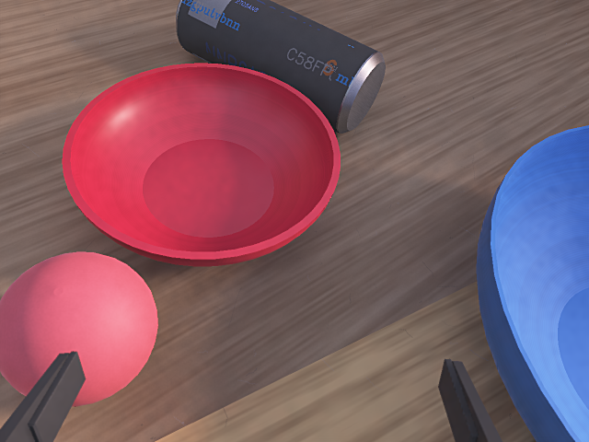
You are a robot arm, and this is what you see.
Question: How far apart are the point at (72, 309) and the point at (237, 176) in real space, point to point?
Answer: 13.0 cm

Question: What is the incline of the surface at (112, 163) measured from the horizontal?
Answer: 37 deg

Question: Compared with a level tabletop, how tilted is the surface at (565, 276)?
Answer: 23 deg

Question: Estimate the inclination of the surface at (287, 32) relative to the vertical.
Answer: 66 deg

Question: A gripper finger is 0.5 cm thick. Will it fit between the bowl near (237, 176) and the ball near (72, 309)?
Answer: yes

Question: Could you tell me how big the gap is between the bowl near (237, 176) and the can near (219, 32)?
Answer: 0.7 cm

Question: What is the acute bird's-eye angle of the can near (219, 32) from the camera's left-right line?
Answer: 34 deg

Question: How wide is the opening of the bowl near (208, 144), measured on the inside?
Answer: 12.8 cm

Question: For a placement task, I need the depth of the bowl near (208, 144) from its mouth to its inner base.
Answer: 3.0 cm

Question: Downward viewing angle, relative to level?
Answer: 53 deg

